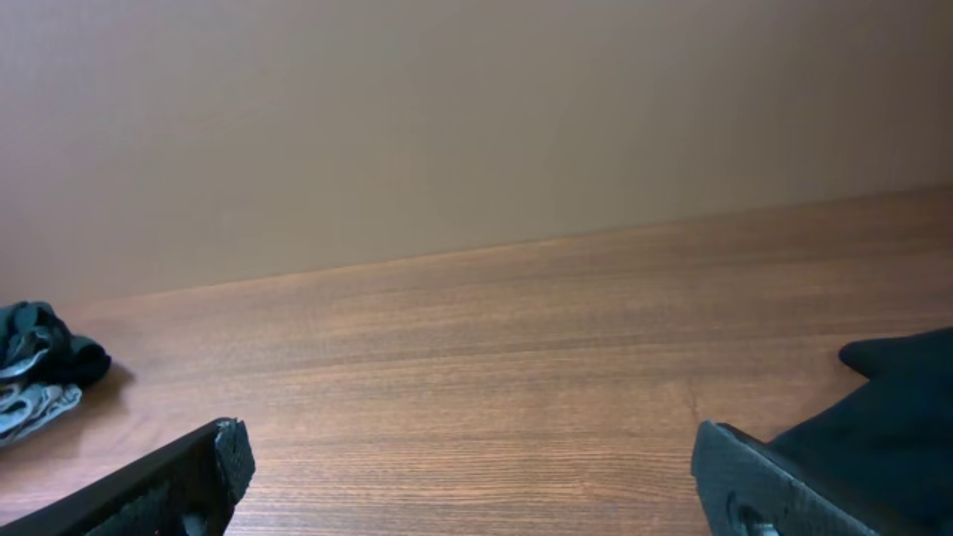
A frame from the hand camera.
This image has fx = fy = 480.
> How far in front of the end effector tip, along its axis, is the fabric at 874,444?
Only counting the approach direction, the fabric at 874,444 is forward of the fingertip plane by 12.0 cm.
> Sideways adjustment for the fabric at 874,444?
Laterally, the fabric at 874,444 lies away from the gripper tips by 21.1 cm to the right.
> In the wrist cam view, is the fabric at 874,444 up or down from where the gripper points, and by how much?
In the gripper frame, the vertical correction needed to align with the fabric at 874,444 is 11.9 cm down.
